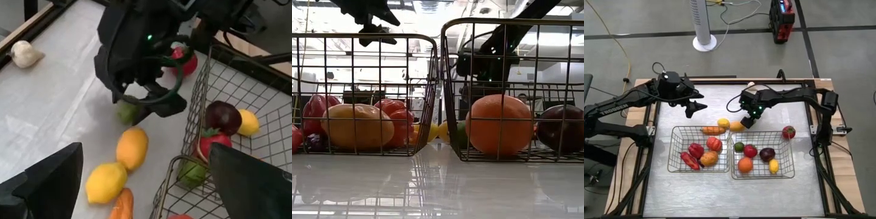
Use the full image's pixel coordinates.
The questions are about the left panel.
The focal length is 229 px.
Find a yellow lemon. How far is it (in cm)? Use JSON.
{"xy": [107, 182], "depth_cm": 32.9}
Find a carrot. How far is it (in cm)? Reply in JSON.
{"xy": [119, 214], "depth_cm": 32.1}
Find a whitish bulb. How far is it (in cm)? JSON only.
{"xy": [25, 53], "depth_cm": 42.9}
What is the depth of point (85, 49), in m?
0.536
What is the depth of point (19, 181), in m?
0.068
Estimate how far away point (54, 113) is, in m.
0.416
